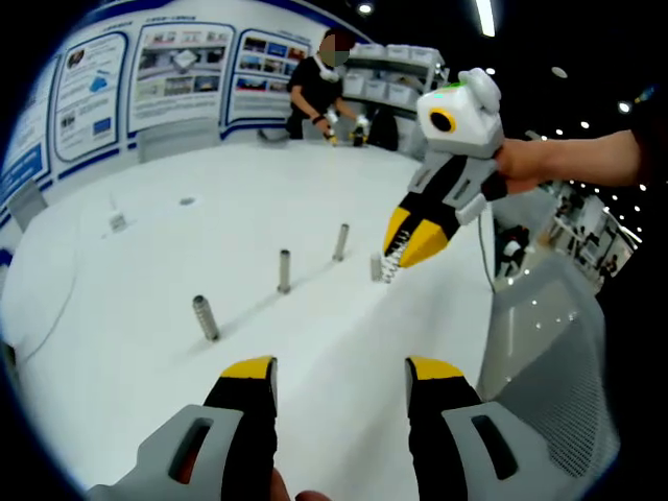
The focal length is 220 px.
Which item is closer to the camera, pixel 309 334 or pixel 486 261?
pixel 309 334

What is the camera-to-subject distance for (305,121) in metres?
1.292

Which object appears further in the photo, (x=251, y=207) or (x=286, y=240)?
(x=251, y=207)

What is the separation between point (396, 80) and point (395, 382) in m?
4.132

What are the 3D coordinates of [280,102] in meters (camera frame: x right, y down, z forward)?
(-0.664, -1.769, 2.064)

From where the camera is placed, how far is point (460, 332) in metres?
0.257

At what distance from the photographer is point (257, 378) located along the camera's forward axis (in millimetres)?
79

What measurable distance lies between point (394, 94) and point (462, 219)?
102.88 inches

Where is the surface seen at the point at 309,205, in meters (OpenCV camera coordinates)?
(-0.062, -0.111, 0.476)

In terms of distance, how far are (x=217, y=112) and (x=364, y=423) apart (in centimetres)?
241.0

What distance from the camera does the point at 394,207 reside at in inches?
22.58

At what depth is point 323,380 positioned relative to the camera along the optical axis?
184mm

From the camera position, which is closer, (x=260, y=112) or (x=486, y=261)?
(x=486, y=261)

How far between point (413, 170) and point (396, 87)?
162.6 cm

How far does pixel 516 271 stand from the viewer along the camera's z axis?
976mm

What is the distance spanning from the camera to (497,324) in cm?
28.5

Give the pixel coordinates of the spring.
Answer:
[387,266]

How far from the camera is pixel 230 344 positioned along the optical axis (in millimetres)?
190
